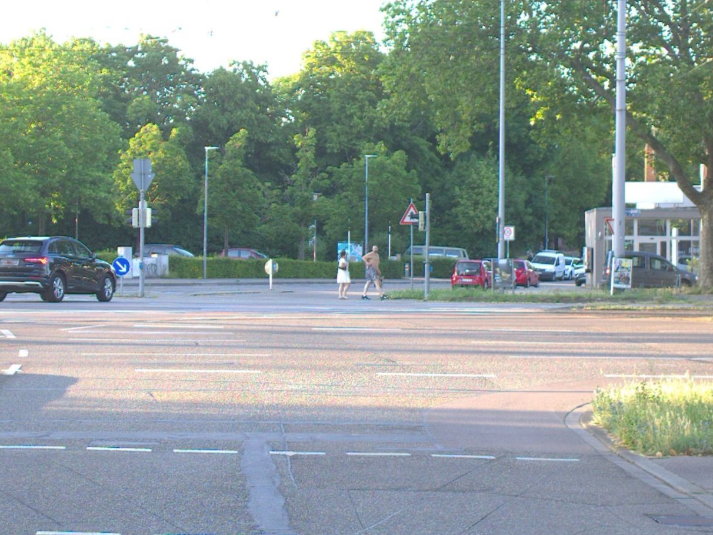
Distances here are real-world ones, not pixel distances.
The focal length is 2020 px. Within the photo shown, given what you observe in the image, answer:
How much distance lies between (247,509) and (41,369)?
12627mm

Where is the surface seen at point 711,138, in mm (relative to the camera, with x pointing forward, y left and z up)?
(63446, -11093, 3989)

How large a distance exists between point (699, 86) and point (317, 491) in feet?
169

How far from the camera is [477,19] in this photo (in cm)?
6606

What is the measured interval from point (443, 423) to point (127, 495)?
21.3ft

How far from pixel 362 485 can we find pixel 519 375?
1155cm

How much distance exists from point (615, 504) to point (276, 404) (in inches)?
291

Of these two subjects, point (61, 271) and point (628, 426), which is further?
point (61, 271)

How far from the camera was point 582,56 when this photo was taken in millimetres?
70341

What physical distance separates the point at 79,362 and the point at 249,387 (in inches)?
153

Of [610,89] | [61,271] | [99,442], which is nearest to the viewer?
[99,442]

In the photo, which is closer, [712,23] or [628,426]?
[628,426]

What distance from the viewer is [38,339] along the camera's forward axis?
30.4 m

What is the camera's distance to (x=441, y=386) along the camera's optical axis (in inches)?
946

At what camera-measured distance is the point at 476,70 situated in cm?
6593

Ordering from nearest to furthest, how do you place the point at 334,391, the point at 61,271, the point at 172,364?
the point at 334,391, the point at 172,364, the point at 61,271

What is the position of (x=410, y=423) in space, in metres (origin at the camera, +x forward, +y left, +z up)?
(18.82, -0.51, -1.45)

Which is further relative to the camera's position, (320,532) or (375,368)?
(375,368)

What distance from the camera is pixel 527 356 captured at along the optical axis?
28.6 meters

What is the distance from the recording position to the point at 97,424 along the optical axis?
58.4 feet

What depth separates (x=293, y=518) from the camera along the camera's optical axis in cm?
1231

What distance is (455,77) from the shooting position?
75887mm

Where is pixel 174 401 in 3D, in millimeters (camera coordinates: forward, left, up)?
(20647, 1869, -1366)
